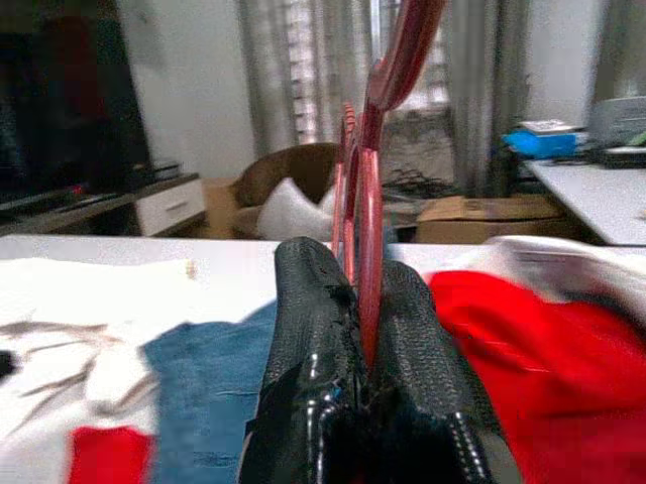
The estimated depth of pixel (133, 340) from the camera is 44.3 centimetres.
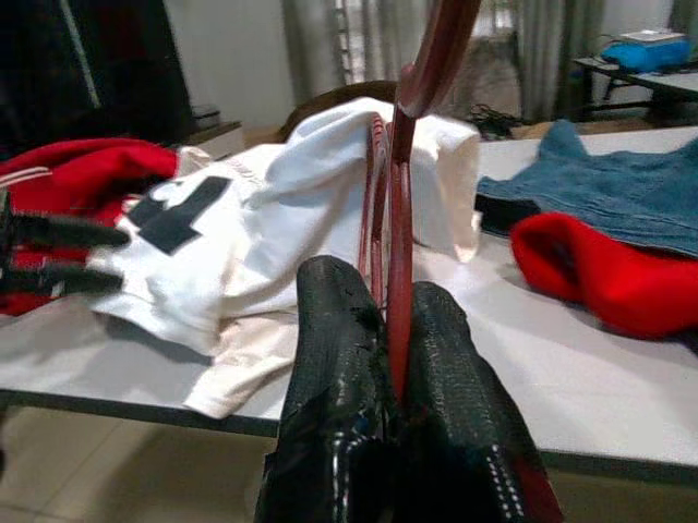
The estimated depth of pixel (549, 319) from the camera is 30.7 centimetres.
